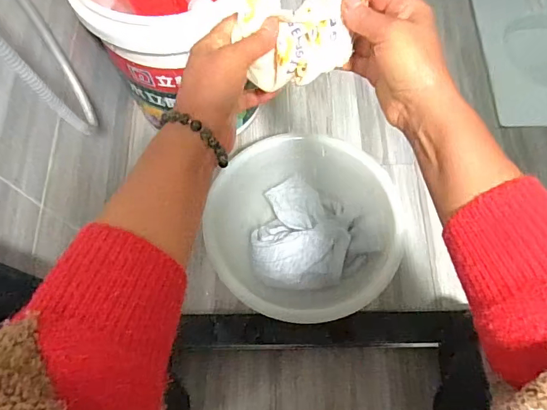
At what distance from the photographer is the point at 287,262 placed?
762 millimetres

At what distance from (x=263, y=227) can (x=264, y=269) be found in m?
0.089

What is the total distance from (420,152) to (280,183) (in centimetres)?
52.8

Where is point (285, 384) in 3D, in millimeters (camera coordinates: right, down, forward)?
(20, 311, 756)

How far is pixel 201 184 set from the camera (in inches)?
12.79

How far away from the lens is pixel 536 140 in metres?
0.947

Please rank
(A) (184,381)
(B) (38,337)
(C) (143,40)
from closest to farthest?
(B) (38,337) < (C) (143,40) < (A) (184,381)

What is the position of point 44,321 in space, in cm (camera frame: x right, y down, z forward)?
(-12.4, 6.3, 23.6)

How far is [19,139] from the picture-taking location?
54.4 centimetres

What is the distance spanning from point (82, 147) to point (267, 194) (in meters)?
0.335

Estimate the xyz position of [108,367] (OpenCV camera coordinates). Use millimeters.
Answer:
(-91, 89, 240)

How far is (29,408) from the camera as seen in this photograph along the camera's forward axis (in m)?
0.205

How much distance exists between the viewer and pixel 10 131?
0.526 metres

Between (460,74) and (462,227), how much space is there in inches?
33.45

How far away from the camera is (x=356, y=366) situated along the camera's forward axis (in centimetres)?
76.1

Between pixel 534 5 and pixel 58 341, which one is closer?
pixel 58 341

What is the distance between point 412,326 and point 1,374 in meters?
0.678

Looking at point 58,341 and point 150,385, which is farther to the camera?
point 150,385

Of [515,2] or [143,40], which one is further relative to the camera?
[515,2]

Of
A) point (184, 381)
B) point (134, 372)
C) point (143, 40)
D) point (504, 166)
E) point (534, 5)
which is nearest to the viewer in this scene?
point (134, 372)

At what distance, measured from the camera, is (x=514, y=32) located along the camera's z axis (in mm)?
1047

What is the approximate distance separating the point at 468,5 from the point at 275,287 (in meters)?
0.878

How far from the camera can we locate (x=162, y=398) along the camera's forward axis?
282 millimetres
